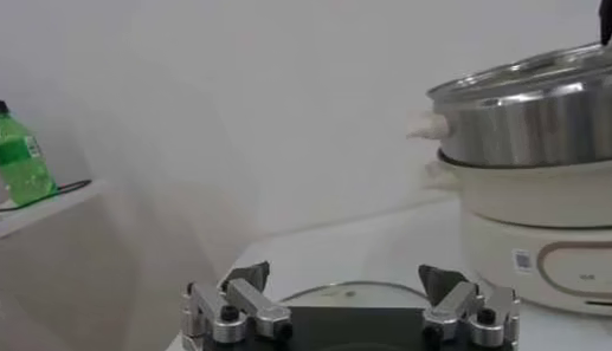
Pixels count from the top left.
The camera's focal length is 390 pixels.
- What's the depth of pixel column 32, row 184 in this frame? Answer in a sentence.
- The photo places pixel column 32, row 184 at a depth of 25.5 inches.
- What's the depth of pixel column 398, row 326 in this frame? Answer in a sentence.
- The photo places pixel column 398, row 326 at a depth of 6.0 inches.
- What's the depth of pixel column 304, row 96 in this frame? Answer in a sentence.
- The photo places pixel column 304, row 96 at a depth of 28.7 inches.
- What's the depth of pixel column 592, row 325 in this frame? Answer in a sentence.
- The photo places pixel column 592, row 325 at a depth of 12.7 inches.
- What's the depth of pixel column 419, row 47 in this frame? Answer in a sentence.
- The photo places pixel column 419, row 47 at a depth of 25.9 inches.
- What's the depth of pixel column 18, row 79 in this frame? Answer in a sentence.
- The photo places pixel column 18, row 79 at a depth of 34.1 inches.
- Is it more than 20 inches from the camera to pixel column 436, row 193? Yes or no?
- yes
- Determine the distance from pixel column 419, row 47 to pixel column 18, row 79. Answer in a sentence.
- In the real scene, pixel column 419, row 47 and pixel column 18, row 79 are separated by 32.9 inches, point to point.
